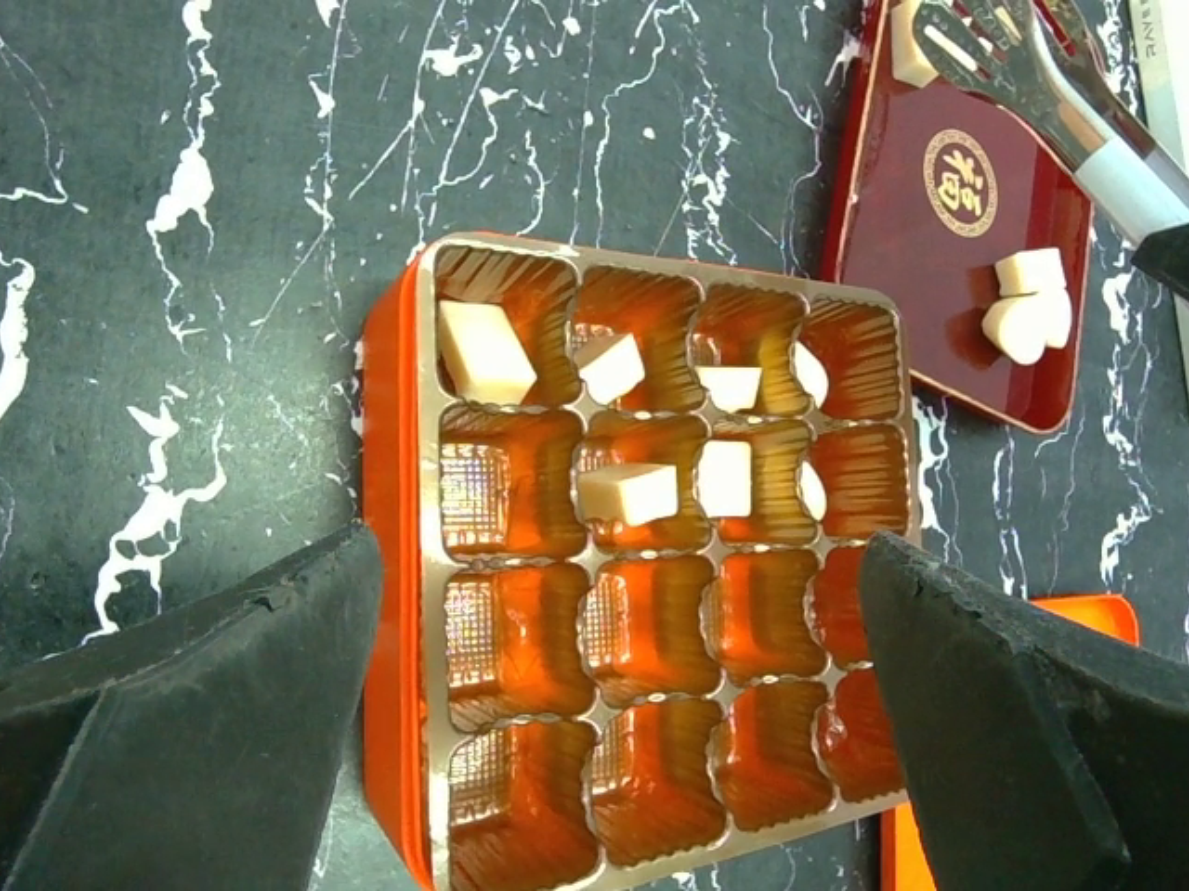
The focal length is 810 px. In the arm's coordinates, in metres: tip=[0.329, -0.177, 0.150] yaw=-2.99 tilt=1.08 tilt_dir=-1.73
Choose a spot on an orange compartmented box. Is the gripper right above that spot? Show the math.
Orange compartmented box: pixel (669, 613)
Spot straight below the gripper: (478, 549)
Offset right in the picture ~ 0.076 m
Offset up in the picture ~ -0.022 m
Picture right, in the arm's axes = (cos(yaw), sin(yaw)) = (cos(-2.99), sin(-2.99)) = (-0.989, -0.151)
Picture up, in the arm's axes = (-sin(yaw), cos(yaw)) = (0.151, -0.989)
Move = offset right * picture right + offset up * picture up = 0.076 * (-0.989, -0.151) + (-0.022) * (0.151, -0.989) = (-0.078, 0.010) m
New position = tip + move = (0.329, -0.177) + (-0.078, 0.010) = (0.251, -0.167) m
Length of the move = sqrt((-0.078)**2 + 0.010**2) = 0.079 m
Lined up (within 0.02 m)? 0.079 >= 0.02, so no
